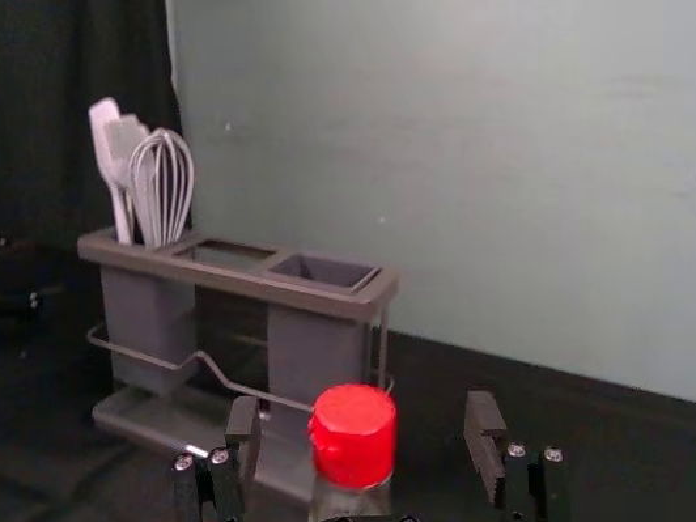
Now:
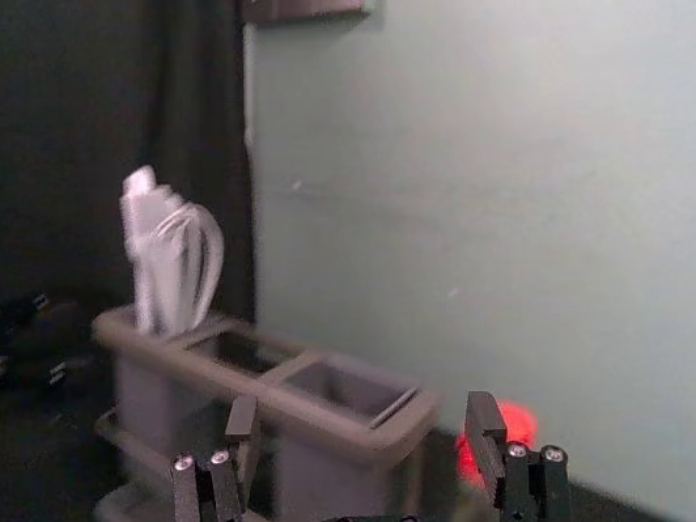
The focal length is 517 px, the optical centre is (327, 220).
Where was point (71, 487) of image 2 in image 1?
[59, 402]
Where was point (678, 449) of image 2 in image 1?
[569, 332]
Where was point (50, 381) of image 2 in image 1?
[30, 305]
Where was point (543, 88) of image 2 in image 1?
[456, 26]
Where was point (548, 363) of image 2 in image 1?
[466, 273]
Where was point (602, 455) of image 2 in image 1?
[511, 346]
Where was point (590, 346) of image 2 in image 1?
[500, 254]
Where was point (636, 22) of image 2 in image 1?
out of view
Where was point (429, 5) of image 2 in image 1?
out of view
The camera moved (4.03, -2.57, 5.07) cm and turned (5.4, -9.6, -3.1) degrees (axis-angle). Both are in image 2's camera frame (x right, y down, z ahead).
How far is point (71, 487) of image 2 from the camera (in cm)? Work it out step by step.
Match in image 1: (59, 402)
Lens distortion: small
Without the rotation = (59, 402) rotated by (-5.4, 9.6, 3.1) degrees = (144, 431)
Shift in x = 144 − 71 = 73 px
Pixels from centre = 144 − 327 = -183 px
Depth = (focal length × move right − pixels from centre × move ahead) ÷ shift = (517 × 4.03 − (-183) × 5.07) ÷ 73 = (2083.51 − (-927.81)) ÷ 73 = 3011.32 ÷ 73 = 41.3 cm
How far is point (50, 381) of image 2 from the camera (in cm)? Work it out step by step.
Match in image 1: (30, 305)
Lens distortion: small
Without the rotation = (30, 305) rotated by (-5.4, 9.6, 3.1) degrees = (127, 334)
Shift in x = 127 − 50 = 77 px
Pixels from centre = 127 − 327 = -200 px
Depth = (focal length × move right − pixels from centre × move ahead) ÷ shift = (517 × 4.03 − (-200) × 5.07) ÷ 77 = (2083.51 − (-1014)) ÷ 77 = 3097.51 ÷ 77 = 40.2 cm
